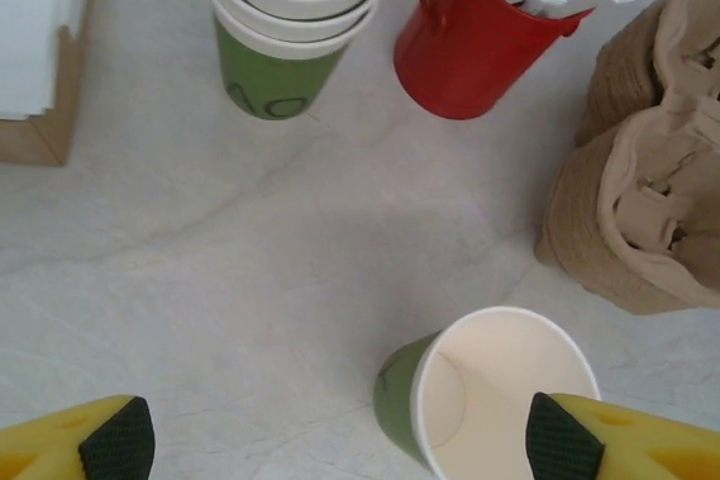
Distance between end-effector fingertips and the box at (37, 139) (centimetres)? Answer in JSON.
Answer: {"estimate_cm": 24.9}
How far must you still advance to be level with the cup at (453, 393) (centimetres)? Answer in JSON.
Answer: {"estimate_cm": 17.3}
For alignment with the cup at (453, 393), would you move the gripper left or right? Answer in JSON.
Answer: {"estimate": "right"}
